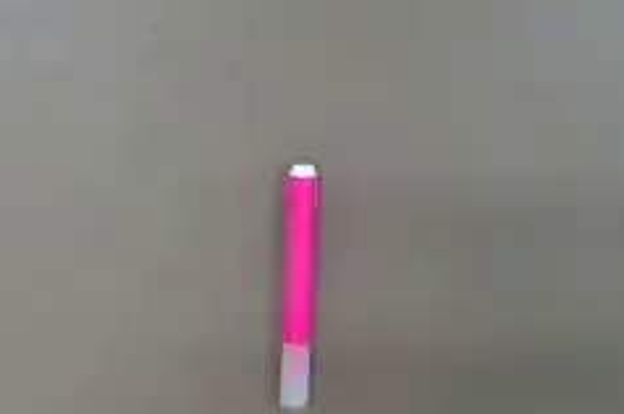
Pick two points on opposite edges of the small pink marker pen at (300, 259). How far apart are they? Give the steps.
True size ≈ 13.4 cm
Edges: (296, 410), (304, 164)
Size in the image = √((304 − 296)² + (410 − 164)²) = 246 px
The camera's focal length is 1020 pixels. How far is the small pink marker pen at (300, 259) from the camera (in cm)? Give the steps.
Depth = focal length × true size ÷ size in the image = 1020 × 13.4 ÷ 246 = 55.6 cm
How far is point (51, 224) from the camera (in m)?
0.555
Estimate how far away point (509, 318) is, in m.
0.554
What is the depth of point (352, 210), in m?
0.548
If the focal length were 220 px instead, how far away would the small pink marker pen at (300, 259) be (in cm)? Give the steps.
Depth = focal length × true size ÷ size in the image = 220 × 13.4 ÷ 246 = 12.0 cm
